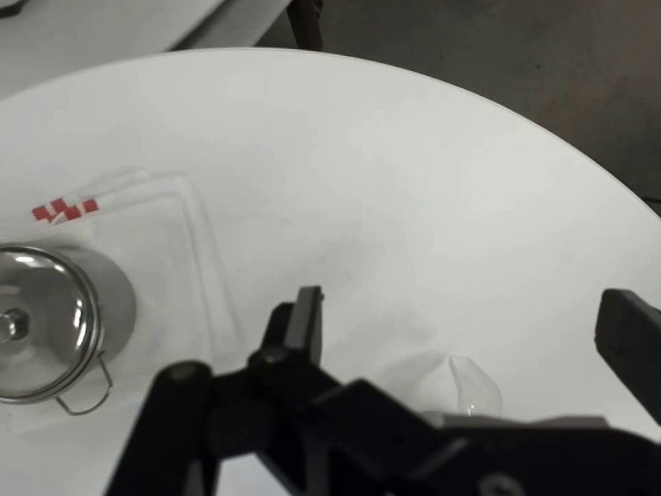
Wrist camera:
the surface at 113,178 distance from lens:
0.39 metres.
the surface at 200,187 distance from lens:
0.40 metres.
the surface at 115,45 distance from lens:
0.59 metres.
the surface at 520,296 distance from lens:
0.40 metres.
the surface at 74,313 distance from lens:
0.31 metres.
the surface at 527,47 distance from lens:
1.21 metres.
